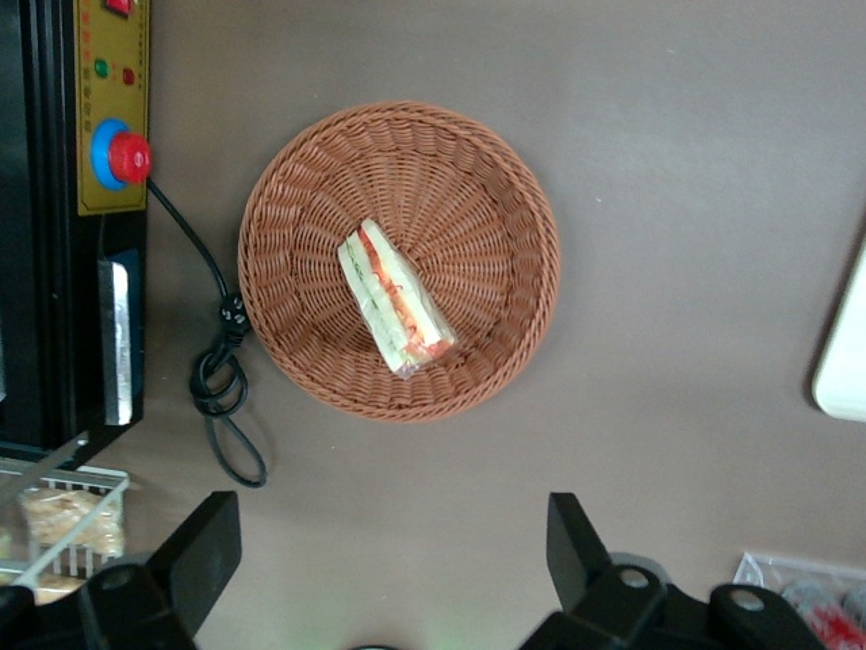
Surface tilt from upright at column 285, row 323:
31 degrees
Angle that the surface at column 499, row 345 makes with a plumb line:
28 degrees
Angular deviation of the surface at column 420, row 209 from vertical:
84 degrees
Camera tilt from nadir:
16 degrees
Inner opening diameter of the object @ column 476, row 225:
0.272 m
